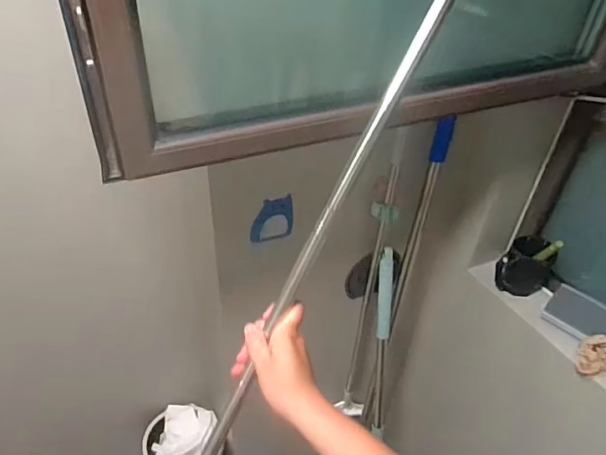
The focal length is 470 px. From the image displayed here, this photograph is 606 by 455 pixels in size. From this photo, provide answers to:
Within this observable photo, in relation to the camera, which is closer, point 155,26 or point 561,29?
point 561,29

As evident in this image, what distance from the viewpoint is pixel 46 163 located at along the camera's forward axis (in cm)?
113.8

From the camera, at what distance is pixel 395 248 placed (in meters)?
1.013

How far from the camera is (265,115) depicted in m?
0.627

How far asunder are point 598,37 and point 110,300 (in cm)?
126.5

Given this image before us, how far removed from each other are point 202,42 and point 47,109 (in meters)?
0.578

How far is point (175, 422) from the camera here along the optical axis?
55.32 inches

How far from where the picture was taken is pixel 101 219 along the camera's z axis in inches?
49.89

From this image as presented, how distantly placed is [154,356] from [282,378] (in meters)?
1.120

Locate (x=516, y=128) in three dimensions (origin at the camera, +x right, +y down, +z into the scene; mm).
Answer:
(381, -172, 953)

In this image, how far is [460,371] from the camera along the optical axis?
48.78 inches

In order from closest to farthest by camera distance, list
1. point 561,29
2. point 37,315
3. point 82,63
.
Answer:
point 82,63 < point 561,29 < point 37,315

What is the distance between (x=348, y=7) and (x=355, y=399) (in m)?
1.113

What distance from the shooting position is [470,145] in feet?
3.468

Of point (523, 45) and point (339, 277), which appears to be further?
point (339, 277)

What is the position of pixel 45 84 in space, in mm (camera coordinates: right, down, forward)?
(-595, -323, 1046)

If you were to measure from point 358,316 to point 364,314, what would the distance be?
0.014m

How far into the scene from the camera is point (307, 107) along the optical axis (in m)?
0.640

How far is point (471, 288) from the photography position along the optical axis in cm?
111.5

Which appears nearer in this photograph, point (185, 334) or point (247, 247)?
point (247, 247)

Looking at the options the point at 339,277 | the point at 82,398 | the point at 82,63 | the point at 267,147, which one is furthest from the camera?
the point at 82,398

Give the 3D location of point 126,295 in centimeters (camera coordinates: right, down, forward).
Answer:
(-55.3, 21.5, 137.6)

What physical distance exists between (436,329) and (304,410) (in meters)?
0.885
